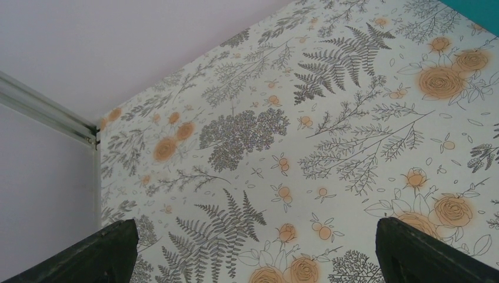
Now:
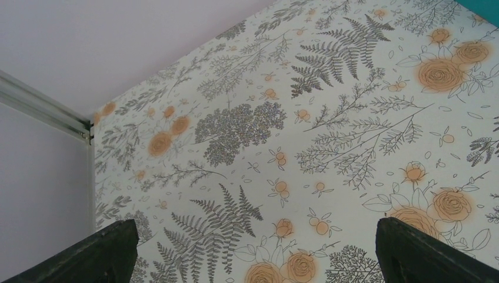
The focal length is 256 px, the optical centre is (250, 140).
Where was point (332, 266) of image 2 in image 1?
[335, 271]
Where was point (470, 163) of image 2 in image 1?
[471, 169]
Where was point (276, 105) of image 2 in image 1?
[279, 111]
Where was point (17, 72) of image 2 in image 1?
[27, 79]
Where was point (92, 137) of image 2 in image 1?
[98, 142]
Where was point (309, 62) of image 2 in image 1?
[311, 69]
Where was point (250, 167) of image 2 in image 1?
[253, 173]
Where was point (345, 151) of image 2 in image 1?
[347, 157]
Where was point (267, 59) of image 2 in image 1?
[270, 67]
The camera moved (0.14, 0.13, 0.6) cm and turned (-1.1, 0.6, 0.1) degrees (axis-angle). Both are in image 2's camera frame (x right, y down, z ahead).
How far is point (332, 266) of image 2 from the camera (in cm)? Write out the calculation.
Same point in image 1: (335, 271)
Lens distortion: small
Without the rotation = (335, 271) rotated by (1.1, -0.6, -0.1) degrees = (331, 264)
Parallax in y = 264 − 266 = -2 px, too small to triangulate
Estimated depth ≈ 23.4 cm
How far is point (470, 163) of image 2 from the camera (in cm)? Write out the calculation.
Same point in image 1: (471, 169)
Lens distortion: small
Without the rotation = (471, 169) rotated by (1.1, -0.6, -0.1) degrees = (466, 163)
Parallax in x = 466 − 470 = -4 px, too small to triangulate
Estimated depth ≈ 23.1 cm
